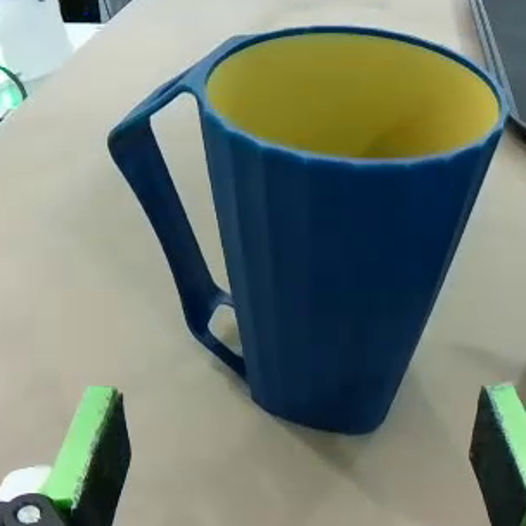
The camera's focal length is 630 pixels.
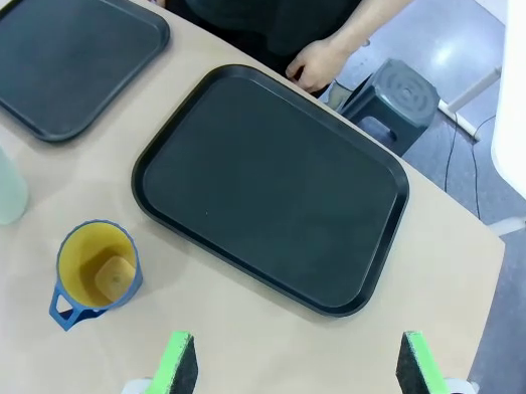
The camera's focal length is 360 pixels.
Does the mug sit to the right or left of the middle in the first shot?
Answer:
right
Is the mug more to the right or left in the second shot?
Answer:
left
